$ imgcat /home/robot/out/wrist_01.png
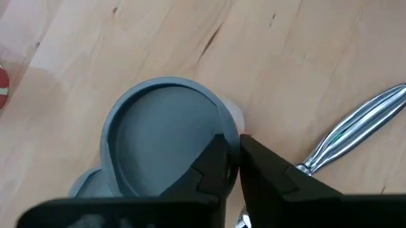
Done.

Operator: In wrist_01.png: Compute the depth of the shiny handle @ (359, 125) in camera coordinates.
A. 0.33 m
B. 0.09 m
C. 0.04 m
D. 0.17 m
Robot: D
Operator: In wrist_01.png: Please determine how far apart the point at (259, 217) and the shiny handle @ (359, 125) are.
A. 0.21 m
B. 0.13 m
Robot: B
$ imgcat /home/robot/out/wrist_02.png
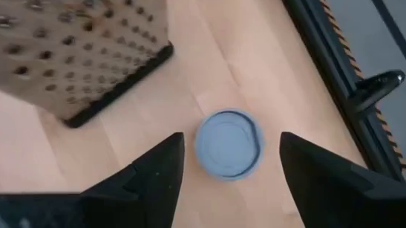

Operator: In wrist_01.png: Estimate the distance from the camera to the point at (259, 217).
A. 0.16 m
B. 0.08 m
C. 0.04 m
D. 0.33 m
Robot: B
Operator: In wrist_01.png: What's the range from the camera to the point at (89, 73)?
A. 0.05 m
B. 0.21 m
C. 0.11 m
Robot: B
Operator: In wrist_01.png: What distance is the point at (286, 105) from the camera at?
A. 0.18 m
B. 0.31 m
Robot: A
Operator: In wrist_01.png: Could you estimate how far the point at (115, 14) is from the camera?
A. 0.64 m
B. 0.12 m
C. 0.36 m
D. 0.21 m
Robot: D
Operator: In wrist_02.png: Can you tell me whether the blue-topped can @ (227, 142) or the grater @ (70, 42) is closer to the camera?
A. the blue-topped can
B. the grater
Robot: B
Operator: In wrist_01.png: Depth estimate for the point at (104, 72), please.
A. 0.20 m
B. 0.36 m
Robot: A
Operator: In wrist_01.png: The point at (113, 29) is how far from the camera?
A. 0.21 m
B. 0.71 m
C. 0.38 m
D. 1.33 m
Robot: A
